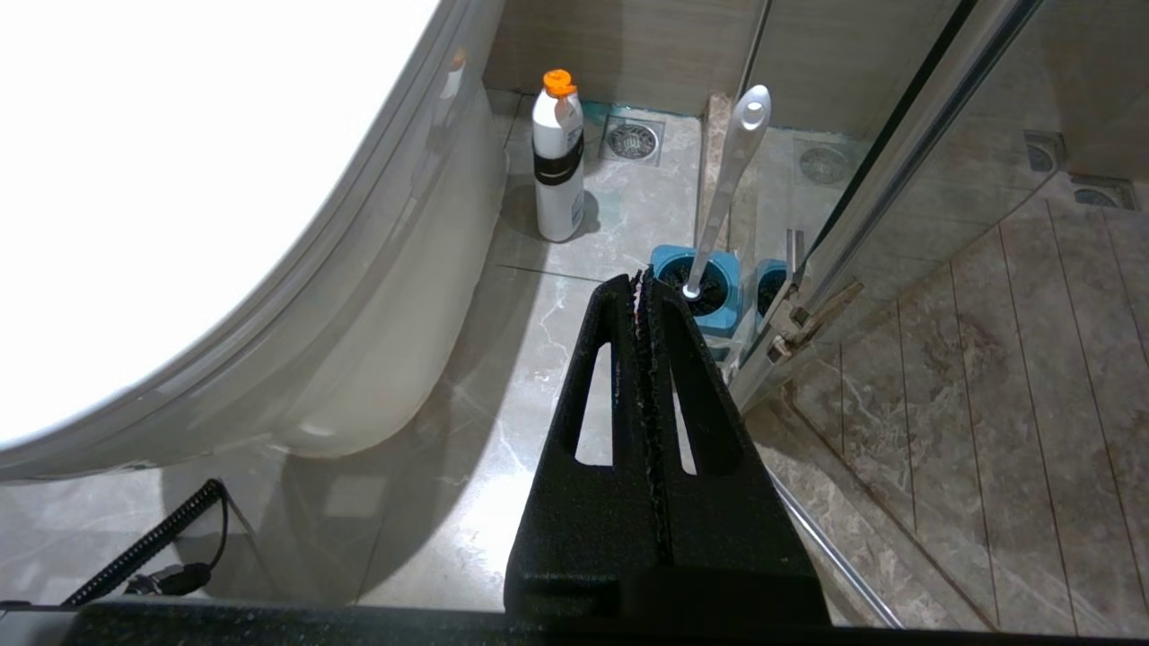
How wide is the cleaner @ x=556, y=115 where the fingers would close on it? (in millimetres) 60
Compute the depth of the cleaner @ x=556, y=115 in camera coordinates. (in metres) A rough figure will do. 0.64
